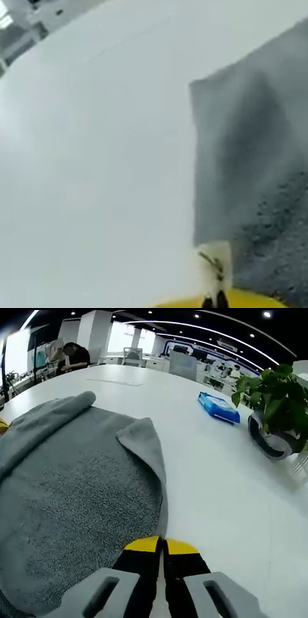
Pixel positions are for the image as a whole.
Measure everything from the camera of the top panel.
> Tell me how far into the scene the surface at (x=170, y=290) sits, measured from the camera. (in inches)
5.2 in
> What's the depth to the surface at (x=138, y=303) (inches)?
5.3 in
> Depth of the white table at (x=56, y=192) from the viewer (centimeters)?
23.8 cm
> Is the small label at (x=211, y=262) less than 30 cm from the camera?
yep
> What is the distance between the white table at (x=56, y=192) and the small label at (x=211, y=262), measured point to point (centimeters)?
15.4 cm
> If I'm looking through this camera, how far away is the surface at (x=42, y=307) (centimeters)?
16.3 cm
